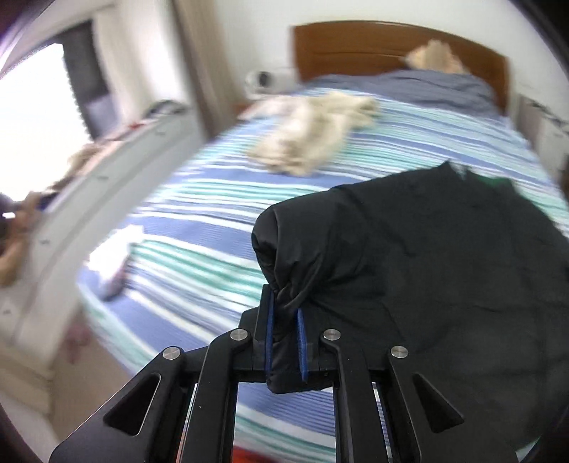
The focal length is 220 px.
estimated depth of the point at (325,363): 0.067 metres
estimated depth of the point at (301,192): 0.441 metres
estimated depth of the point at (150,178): 1.450 metres
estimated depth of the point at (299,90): 1.342 metres
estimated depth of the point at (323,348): 0.075 metres
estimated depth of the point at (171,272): 0.343 metres
